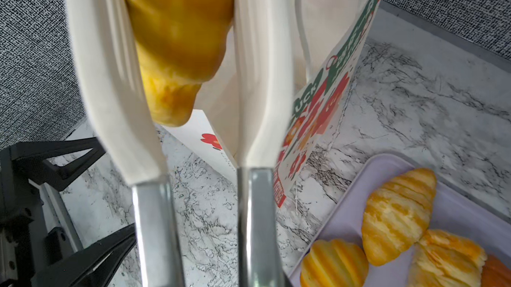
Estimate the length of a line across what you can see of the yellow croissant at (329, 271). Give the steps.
True size: about 8.1 cm
Edge pixels: (301, 271), (367, 271)
Size in the image = 367 - 301 = 66 px
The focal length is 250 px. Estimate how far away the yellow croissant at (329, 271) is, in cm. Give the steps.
Depth = focal length * true size / size in the image = 250 * 8.1 / 66 = 30.7 cm
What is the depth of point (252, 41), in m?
0.069
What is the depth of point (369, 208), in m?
0.337
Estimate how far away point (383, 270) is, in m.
0.331
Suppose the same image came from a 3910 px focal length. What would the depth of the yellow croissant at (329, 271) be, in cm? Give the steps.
Depth = focal length * true size / size in the image = 3910 * 8.1 / 66 = 479.9 cm
